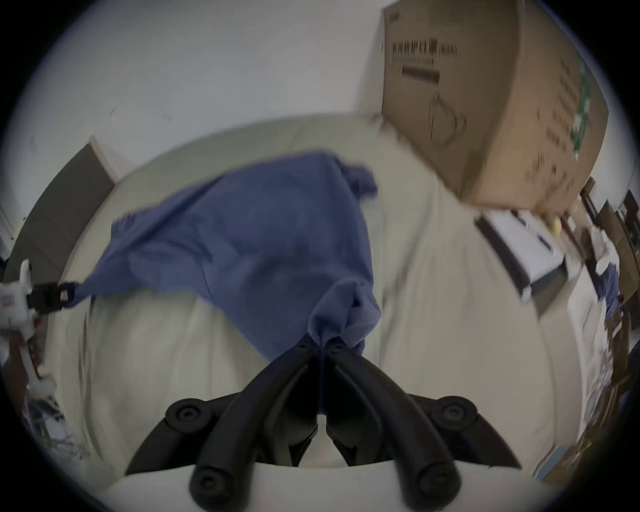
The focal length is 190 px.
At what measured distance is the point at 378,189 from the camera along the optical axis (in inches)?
10.77

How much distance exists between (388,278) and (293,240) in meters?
0.11

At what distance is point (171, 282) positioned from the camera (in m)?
0.19

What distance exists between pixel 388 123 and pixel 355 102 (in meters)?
0.26

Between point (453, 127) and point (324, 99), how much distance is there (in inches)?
21.70

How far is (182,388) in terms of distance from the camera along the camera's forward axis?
0.439 feet

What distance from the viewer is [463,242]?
212 millimetres

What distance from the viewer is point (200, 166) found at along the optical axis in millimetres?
382

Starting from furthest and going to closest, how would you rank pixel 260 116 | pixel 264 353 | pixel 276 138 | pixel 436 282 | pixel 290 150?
pixel 260 116
pixel 276 138
pixel 290 150
pixel 436 282
pixel 264 353

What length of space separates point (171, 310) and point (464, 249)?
0.39 meters

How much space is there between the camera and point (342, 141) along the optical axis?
1.237 ft

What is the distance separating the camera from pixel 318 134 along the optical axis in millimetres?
408

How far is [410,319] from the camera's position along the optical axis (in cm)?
16.7

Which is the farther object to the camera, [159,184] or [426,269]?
[159,184]

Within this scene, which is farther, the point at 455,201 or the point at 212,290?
the point at 455,201

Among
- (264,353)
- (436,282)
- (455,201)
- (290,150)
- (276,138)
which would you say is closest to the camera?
(264,353)

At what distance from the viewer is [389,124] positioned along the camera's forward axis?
1.498 ft

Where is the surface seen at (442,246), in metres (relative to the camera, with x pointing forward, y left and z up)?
(0.211, -0.157, 0.013)

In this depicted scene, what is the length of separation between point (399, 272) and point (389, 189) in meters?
0.15

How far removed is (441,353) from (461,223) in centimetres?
19.3

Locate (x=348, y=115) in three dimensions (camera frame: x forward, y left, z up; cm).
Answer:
(50.6, -9.5, 46.2)

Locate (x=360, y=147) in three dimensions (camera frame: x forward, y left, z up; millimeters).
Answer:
(357, -88, 232)
